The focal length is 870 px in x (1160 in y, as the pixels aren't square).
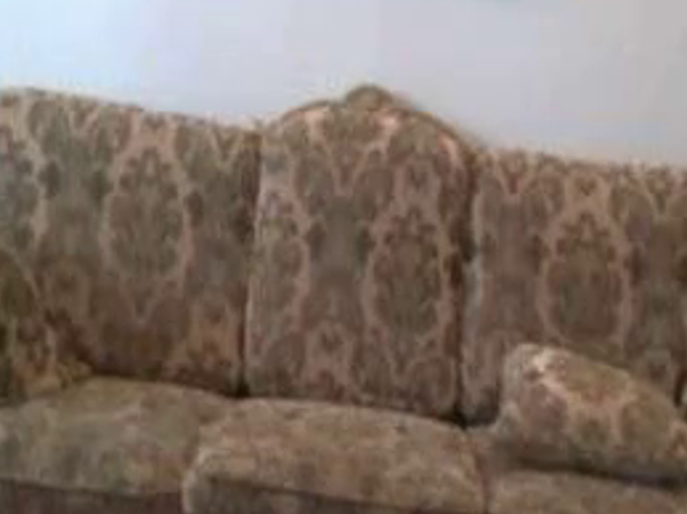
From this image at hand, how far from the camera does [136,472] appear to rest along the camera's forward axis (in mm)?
1550

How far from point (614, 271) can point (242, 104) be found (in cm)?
104.8

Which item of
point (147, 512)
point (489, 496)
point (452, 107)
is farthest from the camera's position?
point (452, 107)

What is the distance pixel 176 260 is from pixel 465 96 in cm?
85.3

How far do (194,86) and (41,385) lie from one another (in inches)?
32.85

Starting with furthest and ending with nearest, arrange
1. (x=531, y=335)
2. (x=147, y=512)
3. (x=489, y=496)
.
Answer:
(x=531, y=335) > (x=489, y=496) > (x=147, y=512)

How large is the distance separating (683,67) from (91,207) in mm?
1569

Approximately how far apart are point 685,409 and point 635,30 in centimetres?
80.8

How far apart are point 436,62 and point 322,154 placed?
0.440m

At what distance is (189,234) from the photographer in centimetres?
214.0

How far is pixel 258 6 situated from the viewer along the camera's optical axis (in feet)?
7.937

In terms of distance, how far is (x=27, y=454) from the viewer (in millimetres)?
1564

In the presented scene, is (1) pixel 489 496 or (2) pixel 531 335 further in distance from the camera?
(2) pixel 531 335

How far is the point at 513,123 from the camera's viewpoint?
2.392m

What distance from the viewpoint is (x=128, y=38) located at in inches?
95.98

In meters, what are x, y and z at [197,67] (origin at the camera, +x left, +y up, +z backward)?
(0.391, 0.378, -2.432)

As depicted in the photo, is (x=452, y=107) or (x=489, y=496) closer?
(x=489, y=496)

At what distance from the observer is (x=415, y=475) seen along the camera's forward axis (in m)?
1.560

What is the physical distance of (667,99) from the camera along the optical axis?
7.757ft

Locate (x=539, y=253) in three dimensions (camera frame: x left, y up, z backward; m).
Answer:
(-0.476, 0.005, -2.084)

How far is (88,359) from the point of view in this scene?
6.868ft

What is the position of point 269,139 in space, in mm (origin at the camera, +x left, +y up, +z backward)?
(181, 214, -2206)
